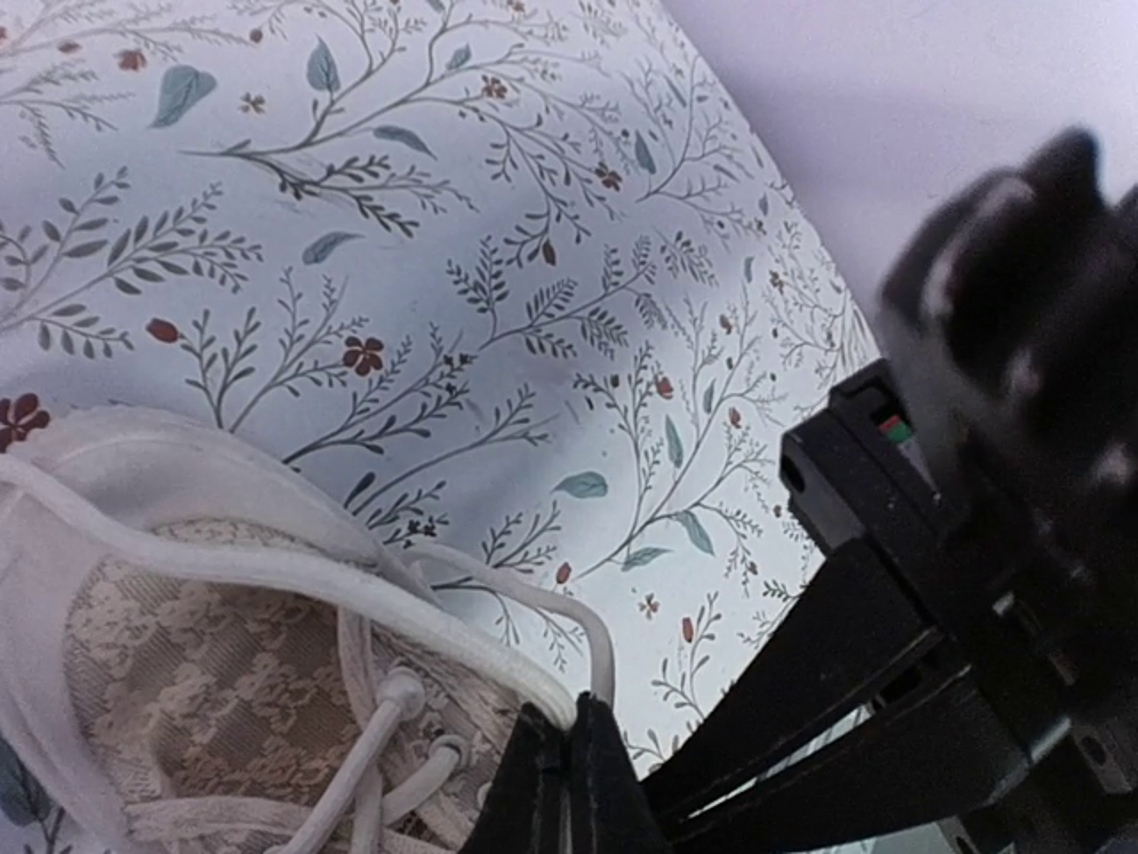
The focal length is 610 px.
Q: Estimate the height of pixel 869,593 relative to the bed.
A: ~0.128 meters
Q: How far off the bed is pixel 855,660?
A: ~0.126 meters
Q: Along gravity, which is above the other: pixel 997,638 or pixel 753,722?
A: pixel 997,638
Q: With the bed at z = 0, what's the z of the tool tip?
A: ~0.083 meters
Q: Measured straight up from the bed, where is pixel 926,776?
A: ~0.136 meters
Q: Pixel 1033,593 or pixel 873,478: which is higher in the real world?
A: pixel 1033,593
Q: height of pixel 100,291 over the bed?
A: ~0.000 meters
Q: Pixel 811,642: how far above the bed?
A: ~0.119 meters
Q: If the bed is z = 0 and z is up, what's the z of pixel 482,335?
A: ~0.000 meters
